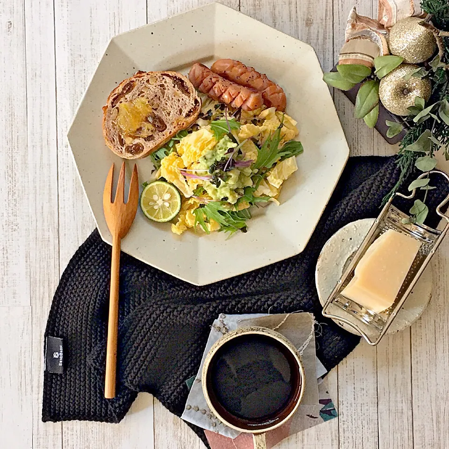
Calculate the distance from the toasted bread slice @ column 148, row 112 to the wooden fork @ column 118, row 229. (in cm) 10.6 centimetres
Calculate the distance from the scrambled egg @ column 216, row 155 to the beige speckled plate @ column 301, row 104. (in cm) 9.2 centimetres
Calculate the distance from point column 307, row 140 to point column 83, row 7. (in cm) 24.0 centimetres
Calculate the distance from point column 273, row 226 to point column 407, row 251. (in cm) 12.0 centimetres
